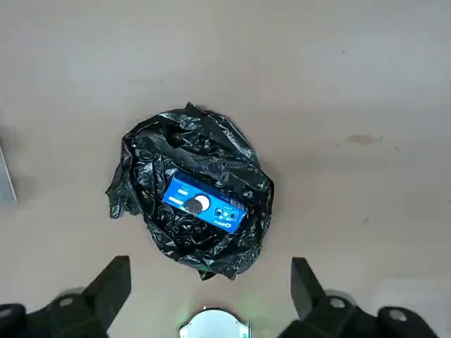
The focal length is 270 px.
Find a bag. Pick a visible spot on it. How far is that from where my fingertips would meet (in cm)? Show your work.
Where the fingertips would meet: pixel (212, 261), depth ≈ 15.6 cm
Bag: pixel (191, 218), depth ≈ 64.8 cm
Ahead = object depth − fingertip depth = 64.8 − 15.6 = 49.2 cm
Right of the fingertips ≈ -7.6 cm
Down from the fingertips ≈ 5.8 cm
Straight-line distance = √(ahead² + right² + down²) = √(49.2² + (-7.6)² + 5.8²) = 50.1 cm
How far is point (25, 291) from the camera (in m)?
0.710
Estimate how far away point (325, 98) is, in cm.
58.0
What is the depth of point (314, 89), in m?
0.574
